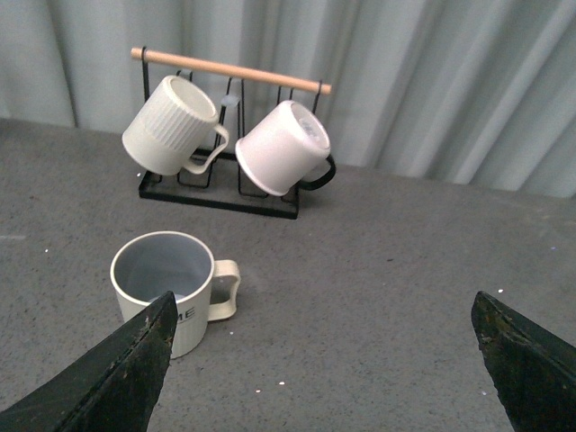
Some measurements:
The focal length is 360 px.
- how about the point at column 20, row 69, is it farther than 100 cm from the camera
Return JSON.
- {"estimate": false}
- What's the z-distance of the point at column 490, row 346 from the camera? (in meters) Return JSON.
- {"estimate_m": 0.090}
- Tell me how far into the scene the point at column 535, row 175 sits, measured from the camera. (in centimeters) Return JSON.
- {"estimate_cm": 71.1}
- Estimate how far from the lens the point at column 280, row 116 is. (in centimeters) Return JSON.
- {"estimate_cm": 41.8}
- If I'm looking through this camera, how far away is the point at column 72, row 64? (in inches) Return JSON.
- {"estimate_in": 21.3}
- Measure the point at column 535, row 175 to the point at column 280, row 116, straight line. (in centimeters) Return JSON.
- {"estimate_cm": 58.4}
